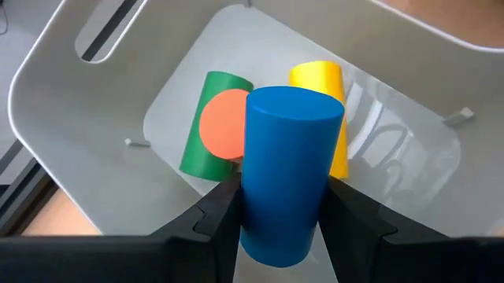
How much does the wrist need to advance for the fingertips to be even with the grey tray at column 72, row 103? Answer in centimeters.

4.6 cm in the pointing direction.

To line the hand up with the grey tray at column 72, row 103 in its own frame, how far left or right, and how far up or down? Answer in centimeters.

Move 11.4 cm left and 2.8 cm up.

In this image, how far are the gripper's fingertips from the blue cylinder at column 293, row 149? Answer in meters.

My estimate: 0.039 m.

